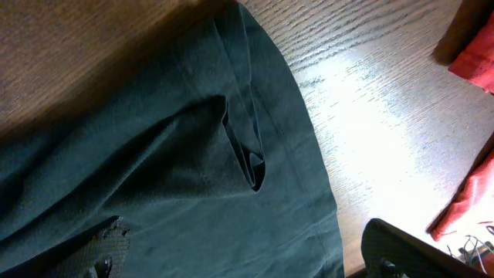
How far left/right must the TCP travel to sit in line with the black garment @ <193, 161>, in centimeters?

left by 3.3 cm

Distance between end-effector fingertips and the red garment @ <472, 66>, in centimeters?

~17.7 cm

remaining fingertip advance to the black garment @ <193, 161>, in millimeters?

~69 mm

